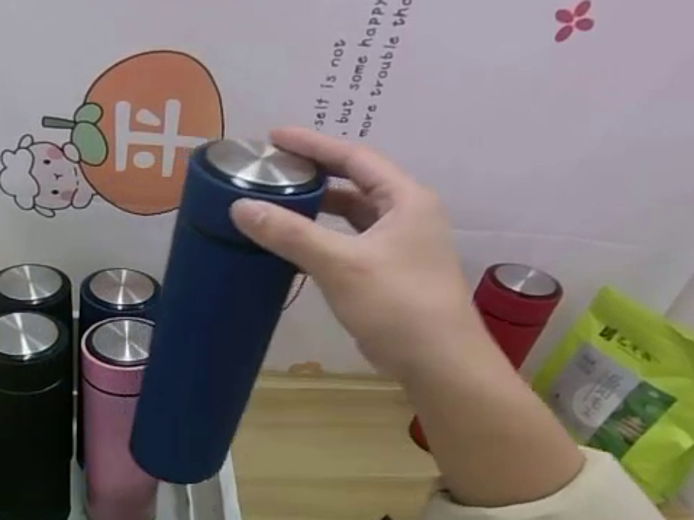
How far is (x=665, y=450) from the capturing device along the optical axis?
69.2cm

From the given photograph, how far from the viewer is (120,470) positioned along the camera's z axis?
514 millimetres

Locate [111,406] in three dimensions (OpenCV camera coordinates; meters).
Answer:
(-0.168, 0.118, 0.473)

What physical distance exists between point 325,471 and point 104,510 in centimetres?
24.1

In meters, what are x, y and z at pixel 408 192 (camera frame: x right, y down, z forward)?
(0.024, -0.030, 0.305)

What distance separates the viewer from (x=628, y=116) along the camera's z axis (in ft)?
2.25

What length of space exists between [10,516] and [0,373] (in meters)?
0.17

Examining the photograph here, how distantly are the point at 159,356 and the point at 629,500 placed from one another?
223 mm

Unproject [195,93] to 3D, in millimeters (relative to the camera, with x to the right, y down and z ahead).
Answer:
(-124, -154, 578)

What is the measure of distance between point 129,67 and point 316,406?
1.443ft

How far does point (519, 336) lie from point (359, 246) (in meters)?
0.40

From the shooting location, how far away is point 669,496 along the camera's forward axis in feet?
2.51

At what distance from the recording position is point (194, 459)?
0.39 m

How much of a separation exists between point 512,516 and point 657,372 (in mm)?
458

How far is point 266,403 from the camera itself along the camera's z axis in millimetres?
763

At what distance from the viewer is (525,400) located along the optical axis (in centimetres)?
29.2

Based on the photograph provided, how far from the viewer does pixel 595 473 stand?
299 mm

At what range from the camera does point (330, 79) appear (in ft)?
1.95
